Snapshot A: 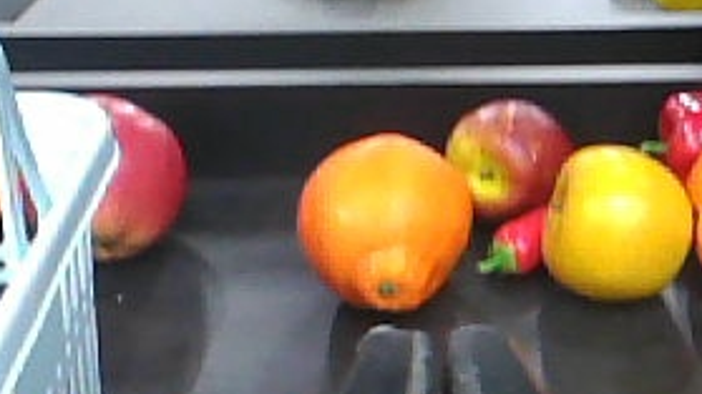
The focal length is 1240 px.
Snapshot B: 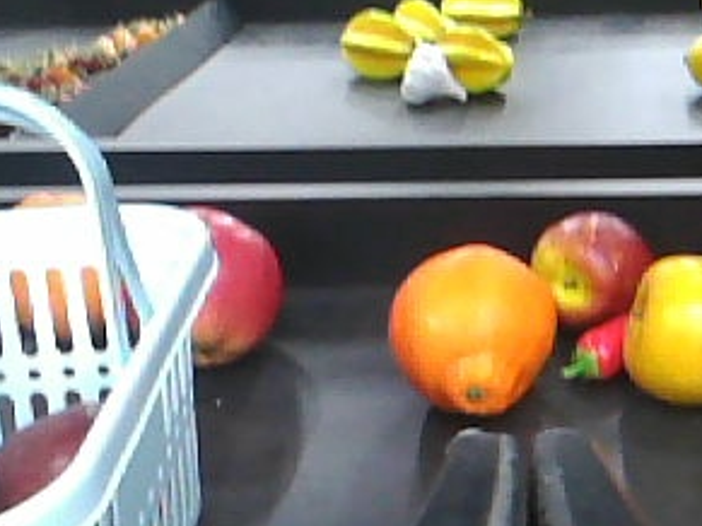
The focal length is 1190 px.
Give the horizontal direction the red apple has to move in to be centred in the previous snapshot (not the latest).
right
